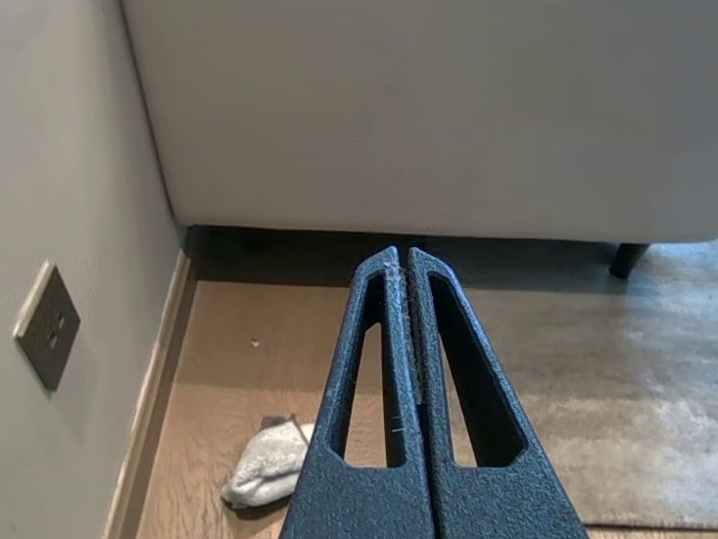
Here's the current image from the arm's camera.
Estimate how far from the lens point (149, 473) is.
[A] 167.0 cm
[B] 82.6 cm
B

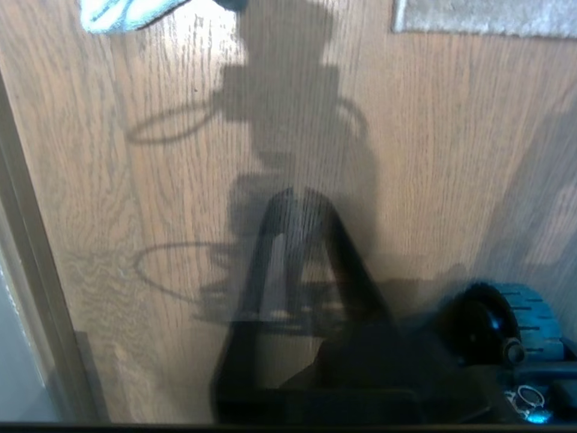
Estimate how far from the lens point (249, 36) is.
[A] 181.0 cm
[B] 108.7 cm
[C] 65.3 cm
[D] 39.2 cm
D

